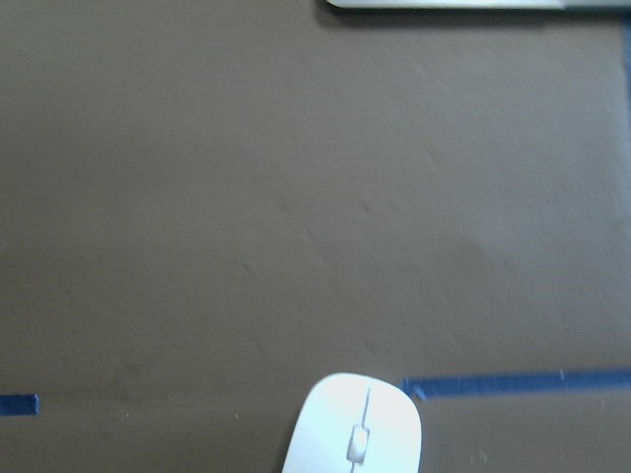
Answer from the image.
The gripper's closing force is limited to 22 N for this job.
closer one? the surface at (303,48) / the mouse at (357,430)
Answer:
mouse at (357,430)
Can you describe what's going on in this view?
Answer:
A white computer mouse sits on a plain brownish-grey surface, partly cut off by the bottom of the view. Strips of blue run along parts of the surface, and the edge of a silvery object shows at the top. Most of the surface in between is empty.
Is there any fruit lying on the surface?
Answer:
No, there isn't any.
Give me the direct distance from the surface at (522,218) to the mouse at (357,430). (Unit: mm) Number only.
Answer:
134
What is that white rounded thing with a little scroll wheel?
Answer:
A computer mouse.
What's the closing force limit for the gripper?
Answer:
22 N.
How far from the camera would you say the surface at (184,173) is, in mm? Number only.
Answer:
239
